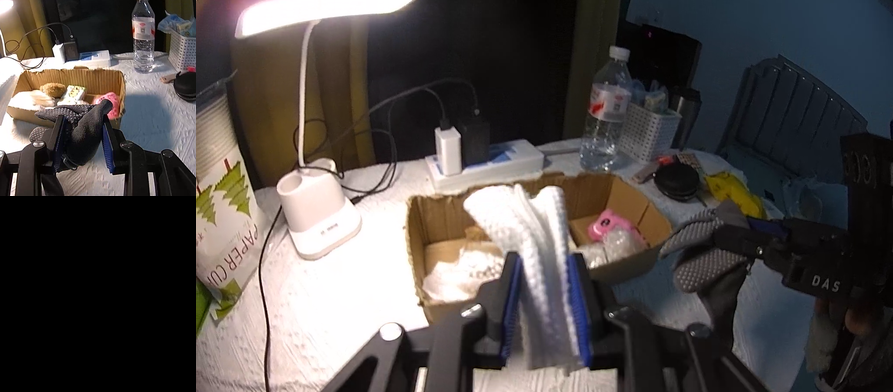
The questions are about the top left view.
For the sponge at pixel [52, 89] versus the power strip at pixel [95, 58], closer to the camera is the sponge.
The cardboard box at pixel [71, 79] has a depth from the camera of 12.6 in.
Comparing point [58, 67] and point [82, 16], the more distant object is point [82, 16].
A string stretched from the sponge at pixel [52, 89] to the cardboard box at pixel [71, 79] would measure 2.2 in.
